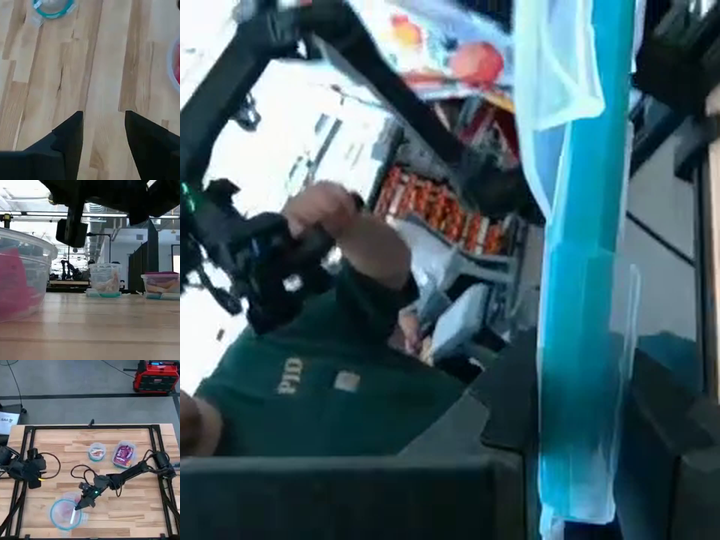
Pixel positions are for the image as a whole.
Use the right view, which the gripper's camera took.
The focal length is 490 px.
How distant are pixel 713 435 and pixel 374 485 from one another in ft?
0.145

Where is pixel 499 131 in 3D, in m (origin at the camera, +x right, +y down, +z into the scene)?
(0.294, -0.794, 2.769)

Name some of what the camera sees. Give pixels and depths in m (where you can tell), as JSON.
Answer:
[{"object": "green shirt", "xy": [335, 367]}, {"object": "thin candy stick", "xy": [580, 226], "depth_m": 0.074}]

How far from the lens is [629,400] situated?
0.241 ft

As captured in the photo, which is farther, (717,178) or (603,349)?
(717,178)

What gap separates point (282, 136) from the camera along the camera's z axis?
3.954 meters

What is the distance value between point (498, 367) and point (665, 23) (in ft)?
1.458

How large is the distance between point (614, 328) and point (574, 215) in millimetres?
19

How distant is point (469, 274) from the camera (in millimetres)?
2418

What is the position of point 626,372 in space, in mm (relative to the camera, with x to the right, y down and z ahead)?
(29, 17, 77)

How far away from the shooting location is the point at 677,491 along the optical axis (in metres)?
0.058

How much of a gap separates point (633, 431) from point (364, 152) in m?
4.209

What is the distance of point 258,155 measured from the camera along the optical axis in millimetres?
3879

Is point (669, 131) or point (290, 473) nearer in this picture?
point (290, 473)

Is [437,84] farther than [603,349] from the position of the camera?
Yes

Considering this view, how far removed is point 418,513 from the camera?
0.036 metres

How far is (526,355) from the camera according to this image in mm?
89

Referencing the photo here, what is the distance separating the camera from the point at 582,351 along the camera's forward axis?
2.92 inches
